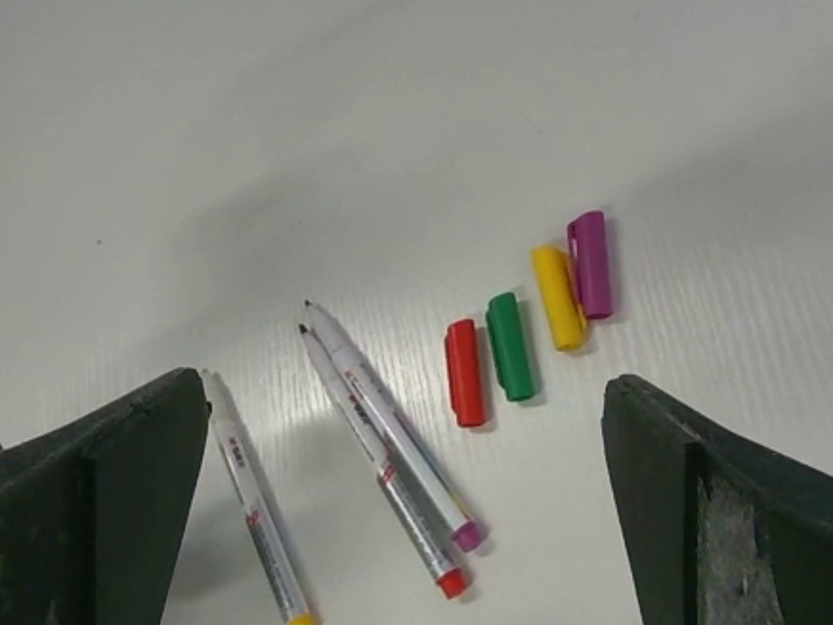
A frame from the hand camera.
For alignment with the yellow-ended, would you move the gripper left or right? Tell me briefly. My answer: left.
The yellow-ended — how far ahead of the fingertips along the approach axis? Answer in mm. Tell me briefly. Looks like 54 mm.
